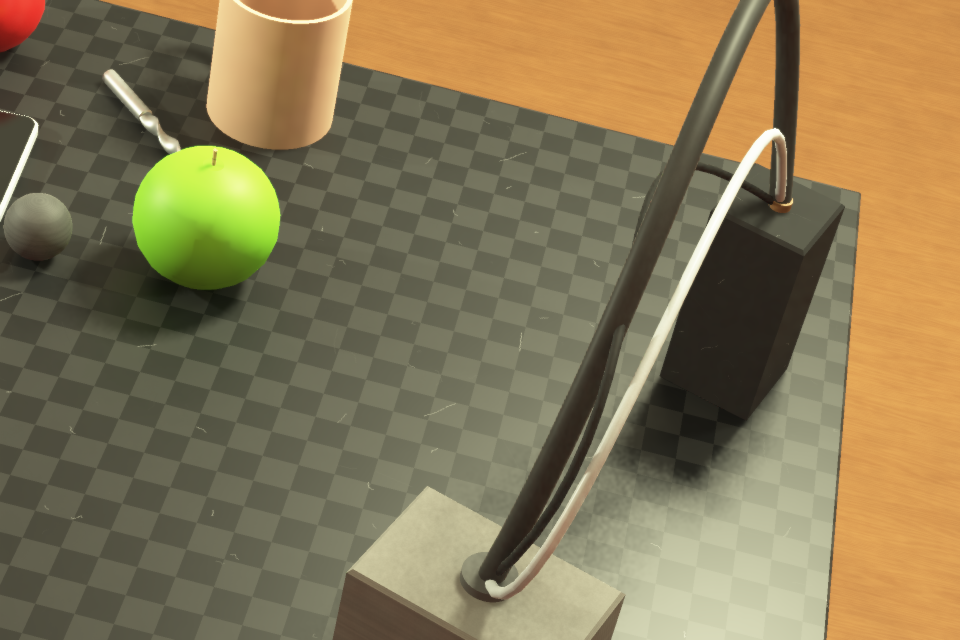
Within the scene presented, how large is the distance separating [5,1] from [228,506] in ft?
1.29

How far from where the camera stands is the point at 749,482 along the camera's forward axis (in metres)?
1.27

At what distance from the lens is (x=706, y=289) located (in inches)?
50.09

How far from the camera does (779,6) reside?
1.17 meters

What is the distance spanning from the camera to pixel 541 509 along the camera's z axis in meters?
1.02

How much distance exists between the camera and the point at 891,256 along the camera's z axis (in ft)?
8.40

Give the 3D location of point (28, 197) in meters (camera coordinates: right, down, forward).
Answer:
(-0.253, -0.069, 1.286)

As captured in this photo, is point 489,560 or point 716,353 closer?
point 489,560

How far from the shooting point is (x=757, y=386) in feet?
4.23

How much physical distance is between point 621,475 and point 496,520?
8.4 cm

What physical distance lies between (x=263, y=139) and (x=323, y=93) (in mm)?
47

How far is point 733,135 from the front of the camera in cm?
268.5

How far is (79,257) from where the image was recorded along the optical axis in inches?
51.66

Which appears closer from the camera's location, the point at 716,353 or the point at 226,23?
the point at 716,353

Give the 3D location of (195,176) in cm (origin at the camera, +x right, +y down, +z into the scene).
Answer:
(-15.7, -7.9, 126.6)

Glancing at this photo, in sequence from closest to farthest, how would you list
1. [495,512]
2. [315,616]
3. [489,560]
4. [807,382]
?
[489,560] < [315,616] < [495,512] < [807,382]

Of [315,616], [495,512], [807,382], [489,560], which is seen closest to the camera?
[489,560]

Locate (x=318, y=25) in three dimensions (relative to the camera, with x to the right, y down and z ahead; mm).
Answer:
(-96, -176, 1370)

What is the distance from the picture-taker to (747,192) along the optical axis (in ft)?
4.13

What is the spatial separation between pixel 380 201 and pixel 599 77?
1.36 m

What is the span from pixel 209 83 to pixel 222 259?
20.1 cm

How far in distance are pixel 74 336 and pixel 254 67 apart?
0.726 ft

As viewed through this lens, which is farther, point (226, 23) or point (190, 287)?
point (226, 23)
